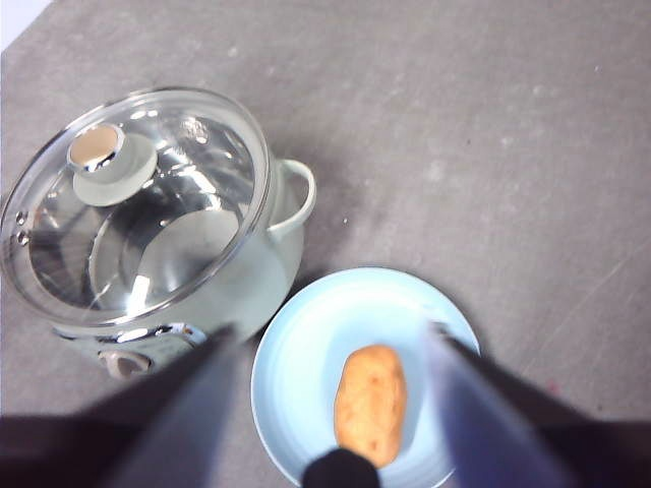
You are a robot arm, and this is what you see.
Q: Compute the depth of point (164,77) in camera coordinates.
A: ~0.67 meters
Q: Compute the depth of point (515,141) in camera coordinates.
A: ~0.51 meters
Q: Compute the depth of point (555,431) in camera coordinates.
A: ~0.07 meters
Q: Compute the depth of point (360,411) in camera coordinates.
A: ~0.35 meters
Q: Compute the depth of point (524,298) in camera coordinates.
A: ~0.43 meters
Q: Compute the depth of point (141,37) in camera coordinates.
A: ~0.73 meters
